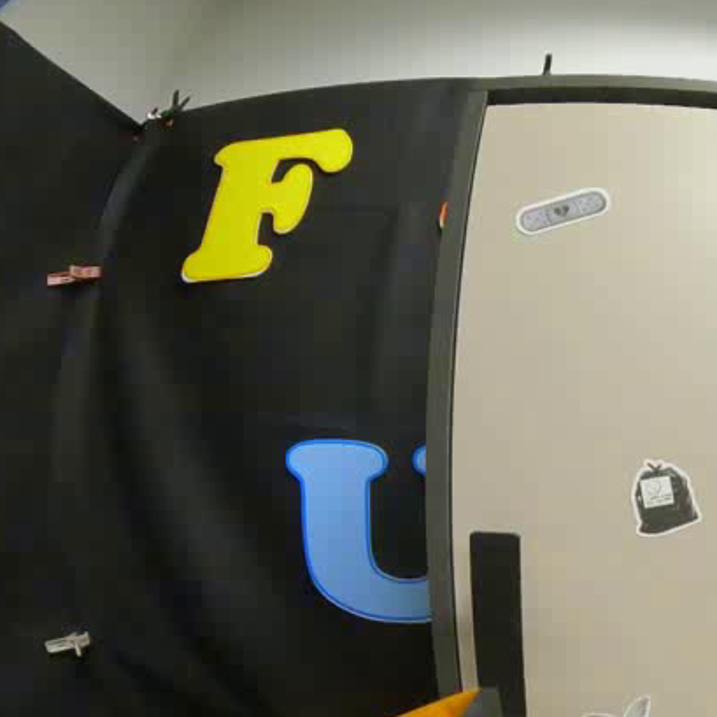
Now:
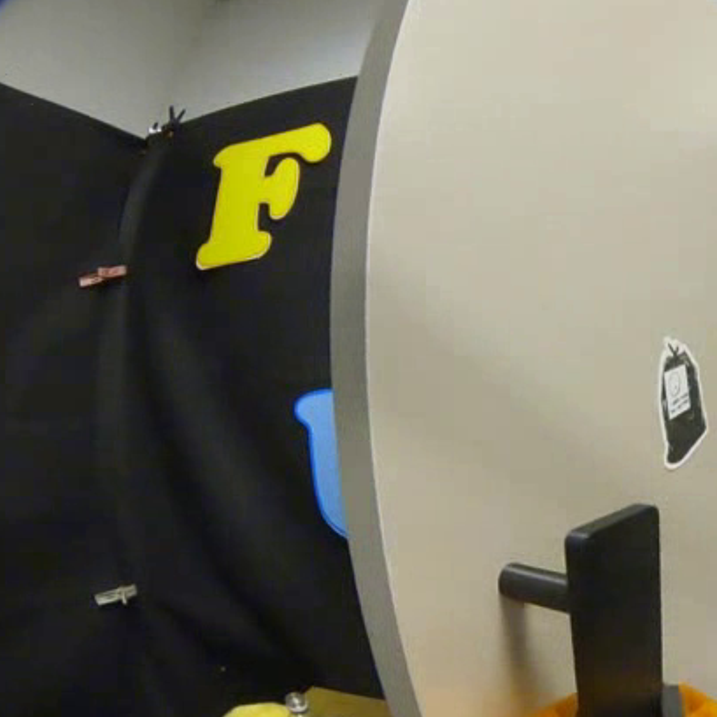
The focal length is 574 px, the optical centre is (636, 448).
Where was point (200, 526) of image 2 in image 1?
[168, 577]
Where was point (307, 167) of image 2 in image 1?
[322, 177]
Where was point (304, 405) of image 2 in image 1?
[299, 453]
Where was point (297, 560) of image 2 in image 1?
[278, 622]
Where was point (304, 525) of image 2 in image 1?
[287, 585]
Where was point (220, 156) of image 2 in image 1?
[222, 153]
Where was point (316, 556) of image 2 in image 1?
[301, 620]
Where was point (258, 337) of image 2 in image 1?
[245, 367]
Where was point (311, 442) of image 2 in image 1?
[303, 495]
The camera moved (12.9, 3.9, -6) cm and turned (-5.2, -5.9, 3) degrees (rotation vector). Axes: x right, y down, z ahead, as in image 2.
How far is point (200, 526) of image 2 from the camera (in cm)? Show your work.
In image 1: (168, 577)
Lens distortion: too large to triangulate
Depth by eye ≈ 77.5 cm
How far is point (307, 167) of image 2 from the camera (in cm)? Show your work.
In image 1: (322, 177)
Lens distortion: too large to triangulate
Depth by eye ≈ 73.9 cm
